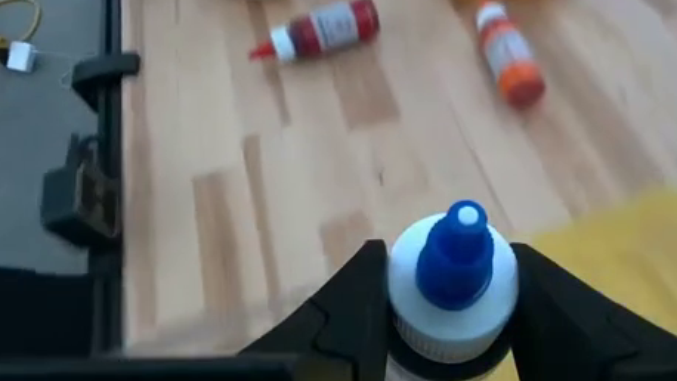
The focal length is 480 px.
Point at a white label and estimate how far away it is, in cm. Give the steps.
Pixel: (334, 18)
Edge pixels: (316, 32), (356, 19)
Span in pixels = √((356 − 316)² + (32 − 19)²) = 42 px
Actual span ≈ 3.7 cm
Distance = focal length × actual span ÷ span in pixels = 480 × 3.7 ÷ 42 = 42.3 cm
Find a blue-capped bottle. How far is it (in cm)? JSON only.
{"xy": [453, 260], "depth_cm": 8.0}
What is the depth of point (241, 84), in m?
0.431
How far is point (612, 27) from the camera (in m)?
0.445
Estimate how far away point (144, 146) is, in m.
0.400
